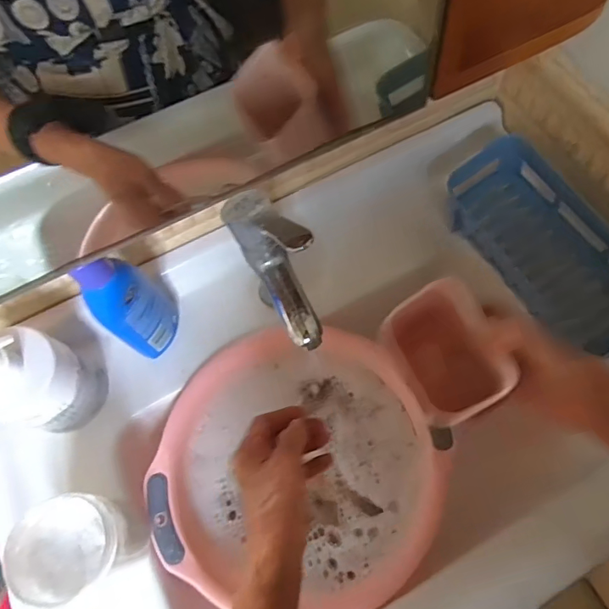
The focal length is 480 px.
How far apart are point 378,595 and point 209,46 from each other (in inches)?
28.14

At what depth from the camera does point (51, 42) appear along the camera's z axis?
575 mm

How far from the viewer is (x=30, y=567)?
0.416 metres

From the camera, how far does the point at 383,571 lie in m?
0.471

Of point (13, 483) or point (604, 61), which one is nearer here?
point (604, 61)

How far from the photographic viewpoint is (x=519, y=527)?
44.4 cm

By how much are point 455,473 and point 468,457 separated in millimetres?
22

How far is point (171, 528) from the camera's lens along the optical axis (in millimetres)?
490

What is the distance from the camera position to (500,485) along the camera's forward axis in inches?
18.10

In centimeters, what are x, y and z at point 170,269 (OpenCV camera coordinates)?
(-15.3, -4.0, 56.9)

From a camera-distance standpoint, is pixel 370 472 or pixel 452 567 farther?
pixel 370 472

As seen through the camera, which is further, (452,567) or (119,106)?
(119,106)

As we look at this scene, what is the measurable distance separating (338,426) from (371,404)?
0.046 m

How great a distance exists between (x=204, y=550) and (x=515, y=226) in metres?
0.506

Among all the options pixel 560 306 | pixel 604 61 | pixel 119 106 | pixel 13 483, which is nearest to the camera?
pixel 604 61

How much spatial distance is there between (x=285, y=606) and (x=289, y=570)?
0.023 m

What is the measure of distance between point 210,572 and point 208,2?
2.345ft

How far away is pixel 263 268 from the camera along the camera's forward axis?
473 mm

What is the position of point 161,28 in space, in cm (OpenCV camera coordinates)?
(-18.0, -35.1, 63.2)

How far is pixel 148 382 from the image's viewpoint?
56.0 centimetres

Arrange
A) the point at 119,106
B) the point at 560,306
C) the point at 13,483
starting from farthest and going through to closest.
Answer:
the point at 119,106, the point at 560,306, the point at 13,483

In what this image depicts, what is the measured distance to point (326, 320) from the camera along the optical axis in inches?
22.82

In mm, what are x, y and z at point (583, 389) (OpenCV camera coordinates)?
(209, 64, 348)
